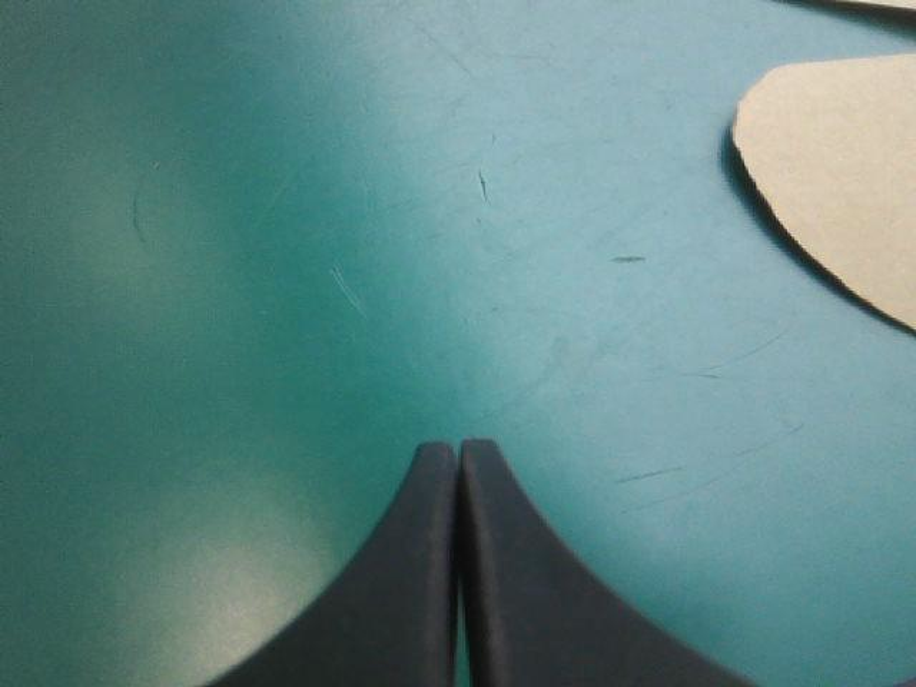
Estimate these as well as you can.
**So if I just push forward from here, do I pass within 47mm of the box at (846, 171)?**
no

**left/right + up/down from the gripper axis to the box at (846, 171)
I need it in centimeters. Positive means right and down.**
[11, -4]

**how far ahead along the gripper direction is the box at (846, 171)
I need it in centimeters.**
10

